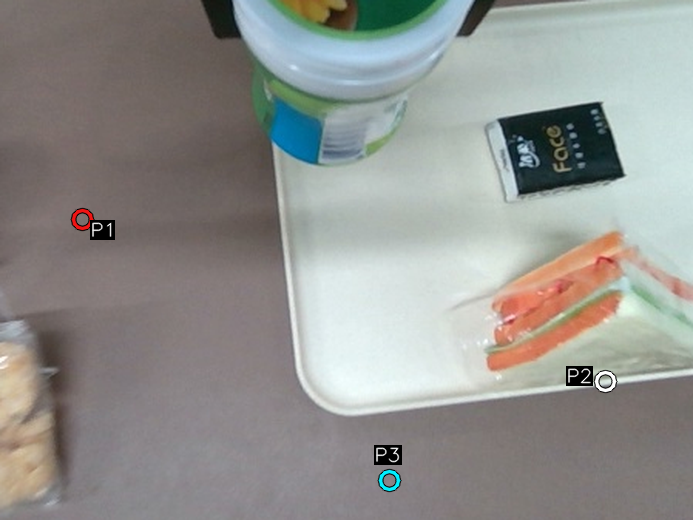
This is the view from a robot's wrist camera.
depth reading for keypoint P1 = 0.39m
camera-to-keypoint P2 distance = 0.40m
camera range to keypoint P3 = 0.38m
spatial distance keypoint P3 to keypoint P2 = 0.15m
